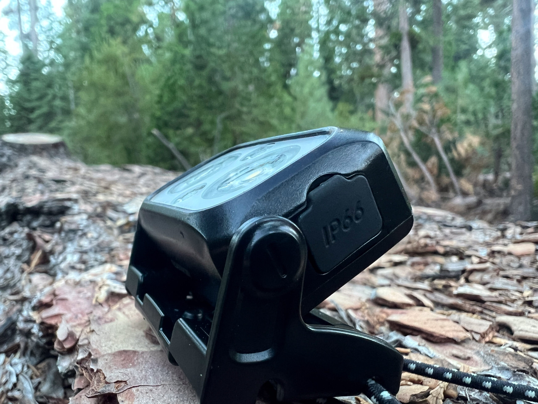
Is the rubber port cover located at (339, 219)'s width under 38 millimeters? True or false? true
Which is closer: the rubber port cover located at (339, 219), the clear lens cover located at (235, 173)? rubber port cover
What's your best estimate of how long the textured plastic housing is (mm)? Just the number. 73
